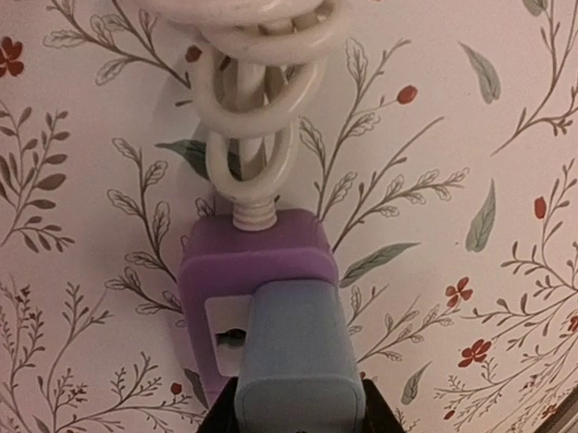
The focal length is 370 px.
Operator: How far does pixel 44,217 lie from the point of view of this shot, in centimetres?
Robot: approx. 12.6 cm
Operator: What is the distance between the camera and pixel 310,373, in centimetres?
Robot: approx. 6.9 cm
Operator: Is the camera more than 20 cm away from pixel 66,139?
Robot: no
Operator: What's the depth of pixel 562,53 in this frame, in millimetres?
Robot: approx. 117 mm
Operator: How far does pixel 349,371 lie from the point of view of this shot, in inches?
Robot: approx. 2.8 in
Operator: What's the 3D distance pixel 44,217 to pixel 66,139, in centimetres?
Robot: approx. 3.4 cm
